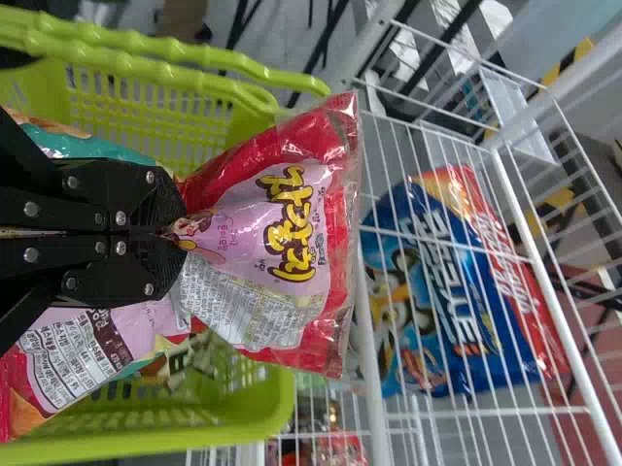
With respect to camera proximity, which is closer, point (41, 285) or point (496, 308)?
point (41, 285)

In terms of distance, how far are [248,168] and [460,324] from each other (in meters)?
0.332

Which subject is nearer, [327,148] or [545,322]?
[327,148]

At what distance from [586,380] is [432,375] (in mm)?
149

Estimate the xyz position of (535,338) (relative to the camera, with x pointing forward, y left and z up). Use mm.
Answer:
(405, -234, -115)

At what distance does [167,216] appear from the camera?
0.163 m

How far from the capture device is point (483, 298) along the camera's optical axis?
1.404ft

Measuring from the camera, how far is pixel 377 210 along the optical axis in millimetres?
523

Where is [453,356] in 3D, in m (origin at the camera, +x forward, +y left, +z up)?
(0.416, -0.150, -0.138)

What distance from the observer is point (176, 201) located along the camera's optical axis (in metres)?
0.169

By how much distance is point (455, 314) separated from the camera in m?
0.428

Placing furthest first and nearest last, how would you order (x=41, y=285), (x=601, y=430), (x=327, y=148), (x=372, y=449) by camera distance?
(x=601, y=430), (x=372, y=449), (x=327, y=148), (x=41, y=285)

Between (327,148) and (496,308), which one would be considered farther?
(496,308)

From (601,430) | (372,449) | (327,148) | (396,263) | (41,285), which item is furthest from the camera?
(396,263)

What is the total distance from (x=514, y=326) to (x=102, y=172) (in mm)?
423

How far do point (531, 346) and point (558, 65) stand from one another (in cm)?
199.4

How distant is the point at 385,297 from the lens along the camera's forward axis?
19.25 inches

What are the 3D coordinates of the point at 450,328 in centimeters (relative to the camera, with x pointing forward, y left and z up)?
(42.5, -15.0, -10.9)

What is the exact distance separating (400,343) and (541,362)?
147 mm

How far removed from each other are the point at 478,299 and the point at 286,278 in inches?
12.68

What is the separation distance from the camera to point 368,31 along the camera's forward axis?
0.380 m

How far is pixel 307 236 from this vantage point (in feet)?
0.599

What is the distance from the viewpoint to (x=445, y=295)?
43.8 cm
